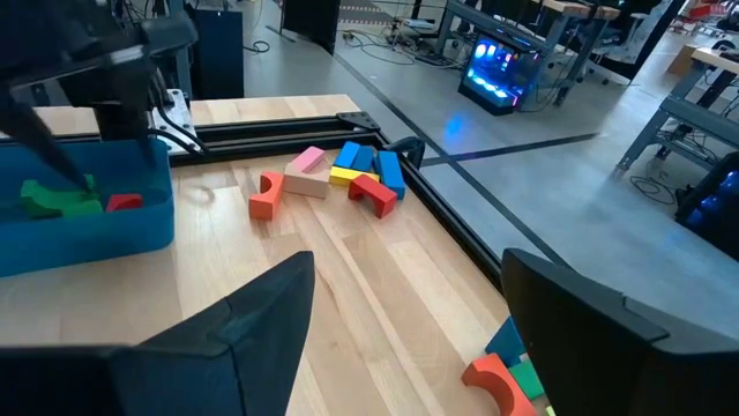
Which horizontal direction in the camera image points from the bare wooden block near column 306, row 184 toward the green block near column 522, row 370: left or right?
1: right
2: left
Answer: 1
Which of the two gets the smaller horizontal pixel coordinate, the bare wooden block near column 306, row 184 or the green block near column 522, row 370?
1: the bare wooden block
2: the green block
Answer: 1
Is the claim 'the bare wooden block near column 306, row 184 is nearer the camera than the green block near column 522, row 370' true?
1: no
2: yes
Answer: 1
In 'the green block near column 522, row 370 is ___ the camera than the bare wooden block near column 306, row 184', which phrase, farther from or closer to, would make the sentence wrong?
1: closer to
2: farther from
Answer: 2
